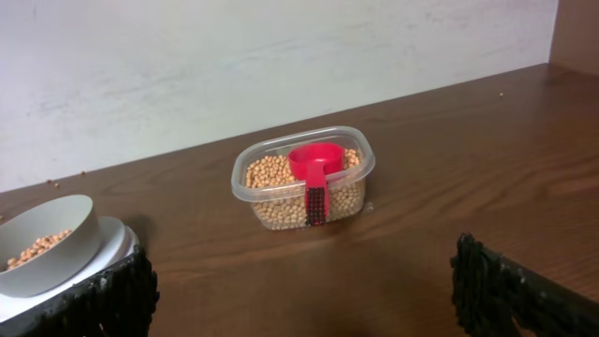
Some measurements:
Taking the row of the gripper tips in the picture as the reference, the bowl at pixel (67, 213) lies above it.
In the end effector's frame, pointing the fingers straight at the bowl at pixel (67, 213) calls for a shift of 277 mm to the left and 130 mm down.
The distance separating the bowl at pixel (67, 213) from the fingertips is 384 mm.
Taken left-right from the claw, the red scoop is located 21 mm to the right.
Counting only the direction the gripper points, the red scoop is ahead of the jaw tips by 249 mm.
